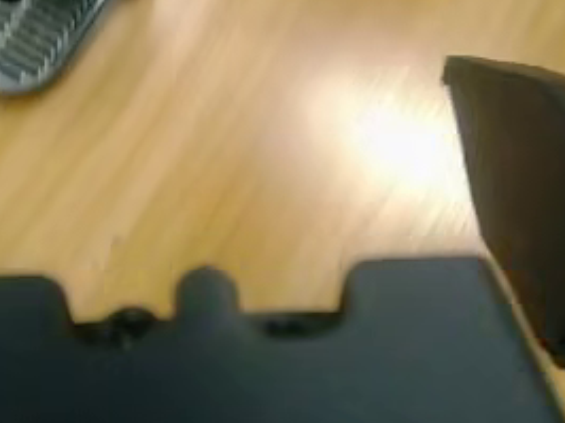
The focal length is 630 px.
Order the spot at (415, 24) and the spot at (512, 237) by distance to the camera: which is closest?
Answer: the spot at (512, 237)
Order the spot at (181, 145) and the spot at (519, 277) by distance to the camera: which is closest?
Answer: the spot at (519, 277)
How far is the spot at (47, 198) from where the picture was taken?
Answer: 0.308 m
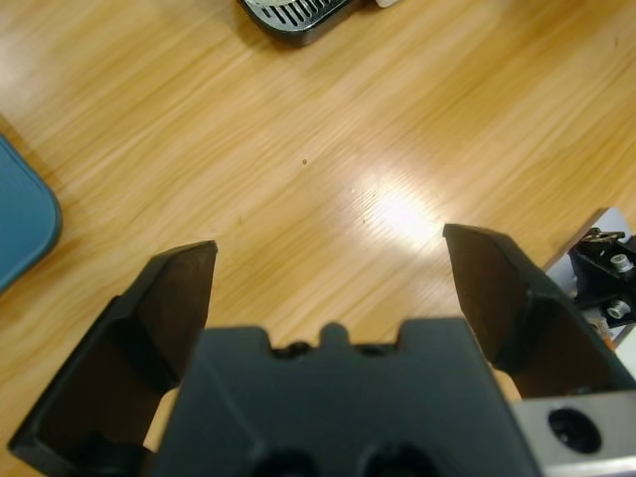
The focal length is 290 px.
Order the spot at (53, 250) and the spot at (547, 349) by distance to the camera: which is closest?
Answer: the spot at (547, 349)
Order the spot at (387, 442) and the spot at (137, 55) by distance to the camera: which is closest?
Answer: the spot at (387, 442)
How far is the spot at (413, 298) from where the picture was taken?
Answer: 0.264 m
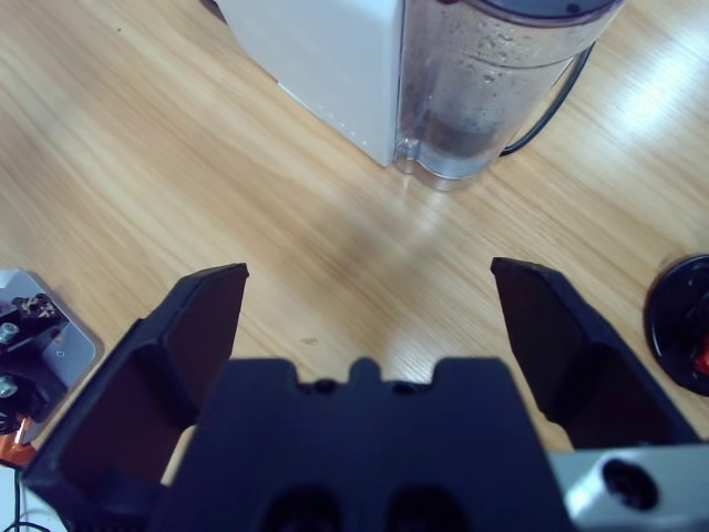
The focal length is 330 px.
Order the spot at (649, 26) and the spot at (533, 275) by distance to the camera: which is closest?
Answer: the spot at (533, 275)
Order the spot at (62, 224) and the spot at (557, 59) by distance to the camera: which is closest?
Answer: the spot at (557, 59)
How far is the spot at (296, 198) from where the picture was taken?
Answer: 0.283 m
